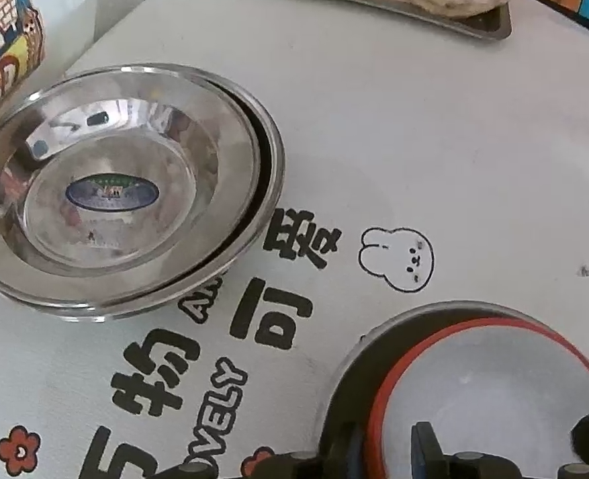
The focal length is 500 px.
Input: From where the camera stands, is the surface at (218, 64) or the surface at (5, 234) closer?
Output: That's the surface at (5, 234).
Input: Is the surface at (71, 132) at a shallower depth than the surface at (183, 415)? (Y/N)
Output: N
Input: Compared with the surface at (90, 117), is the surface at (530, 412) farther from the camera? (Y/N)
Output: N
Input: The surface at (71, 132) to the surface at (183, 415), how far?
Output: It's about 171 millimeters.
Input: Range to the surface at (56, 148)?
Output: 259 millimeters.
Input: Work out how far the surface at (5, 234) is from the surface at (218, 64).
Output: My estimate is 190 millimeters.
